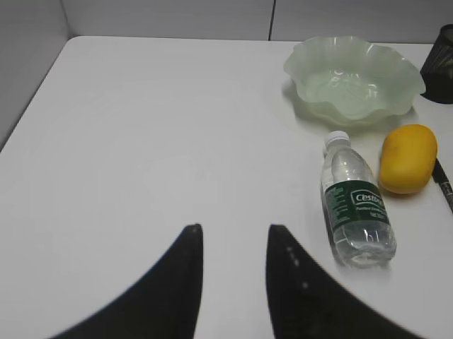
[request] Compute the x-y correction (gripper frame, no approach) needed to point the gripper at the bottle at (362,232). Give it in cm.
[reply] right: 13.3, down: 12.2
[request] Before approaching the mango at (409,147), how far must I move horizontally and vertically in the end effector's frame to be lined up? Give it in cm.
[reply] right: 22.3, down: 7.0
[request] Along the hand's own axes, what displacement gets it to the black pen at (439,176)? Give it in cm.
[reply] right: 27.6, down: 11.5, forward: 32.5
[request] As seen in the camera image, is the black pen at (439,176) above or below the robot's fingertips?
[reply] above
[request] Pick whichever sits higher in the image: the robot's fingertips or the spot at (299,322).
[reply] the robot's fingertips
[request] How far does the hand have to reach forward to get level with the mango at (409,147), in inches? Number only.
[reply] 12.3
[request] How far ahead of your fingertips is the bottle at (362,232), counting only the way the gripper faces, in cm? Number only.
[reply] 20.4
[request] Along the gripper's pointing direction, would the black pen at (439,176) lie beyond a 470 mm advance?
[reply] no
